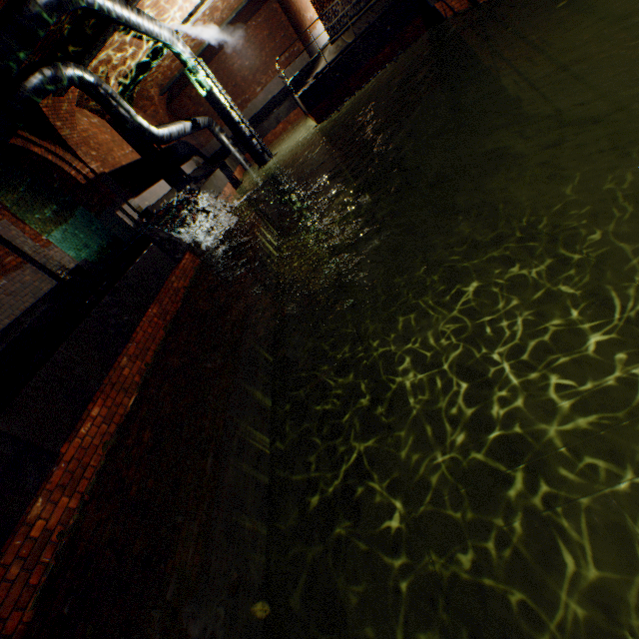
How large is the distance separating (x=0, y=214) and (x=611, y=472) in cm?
1203

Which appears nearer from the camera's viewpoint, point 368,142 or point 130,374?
point 130,374

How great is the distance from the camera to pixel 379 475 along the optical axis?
5852 mm

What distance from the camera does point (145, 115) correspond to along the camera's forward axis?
17297 mm

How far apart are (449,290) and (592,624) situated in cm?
617

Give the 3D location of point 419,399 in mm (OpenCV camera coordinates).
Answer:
(2088, 1672, 6648)

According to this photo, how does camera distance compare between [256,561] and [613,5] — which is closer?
[256,561]

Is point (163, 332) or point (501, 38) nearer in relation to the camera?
point (163, 332)

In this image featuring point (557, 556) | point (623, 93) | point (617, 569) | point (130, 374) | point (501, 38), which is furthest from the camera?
point (501, 38)

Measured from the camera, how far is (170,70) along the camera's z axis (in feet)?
53.8

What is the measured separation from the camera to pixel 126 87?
13273 mm

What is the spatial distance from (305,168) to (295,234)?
26.6 feet

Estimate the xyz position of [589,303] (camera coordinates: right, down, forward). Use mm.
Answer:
(4887, -298, 5781)

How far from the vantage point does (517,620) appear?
3.86 m

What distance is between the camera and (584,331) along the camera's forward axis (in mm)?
5582

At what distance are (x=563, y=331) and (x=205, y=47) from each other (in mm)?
20677

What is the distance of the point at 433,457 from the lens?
18.6 ft

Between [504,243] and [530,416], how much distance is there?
181 inches

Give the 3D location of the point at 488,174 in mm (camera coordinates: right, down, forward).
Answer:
(5322, -4568, 10047)

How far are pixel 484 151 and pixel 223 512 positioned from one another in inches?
494

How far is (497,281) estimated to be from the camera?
7496mm

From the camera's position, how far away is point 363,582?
479 cm

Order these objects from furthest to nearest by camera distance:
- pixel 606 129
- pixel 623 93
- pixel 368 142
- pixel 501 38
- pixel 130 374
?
1. pixel 368 142
2. pixel 501 38
3. pixel 606 129
4. pixel 623 93
5. pixel 130 374
